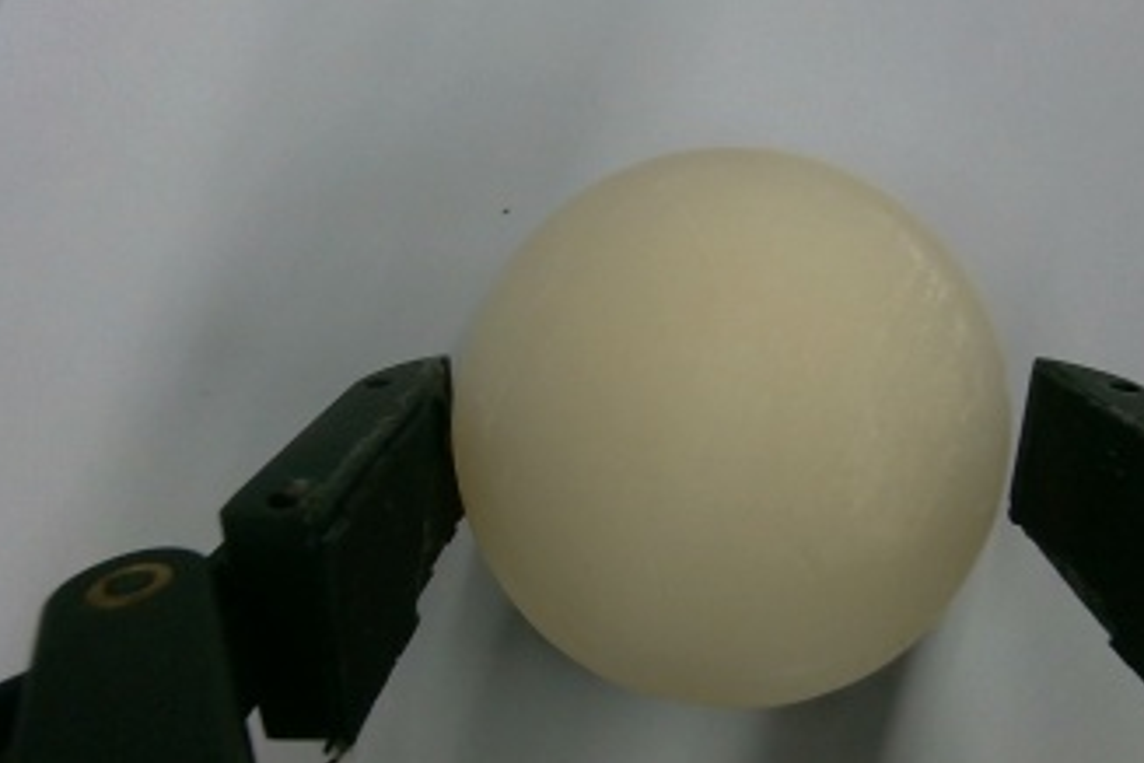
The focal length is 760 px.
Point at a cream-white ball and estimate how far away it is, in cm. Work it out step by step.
Pixel: (729, 386)
Endpoints: (456, 428), (1005, 428)
Size in pixels = 1005 − 456 = 549 px
Physical size ≈ 5.8 cm
Distance from the camera = focal length × physical size ÷ size in pixels = 760 × 5.8 ÷ 549 = 8.0 cm
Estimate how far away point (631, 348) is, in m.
0.078
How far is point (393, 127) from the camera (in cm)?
12.6
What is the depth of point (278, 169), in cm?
12.4
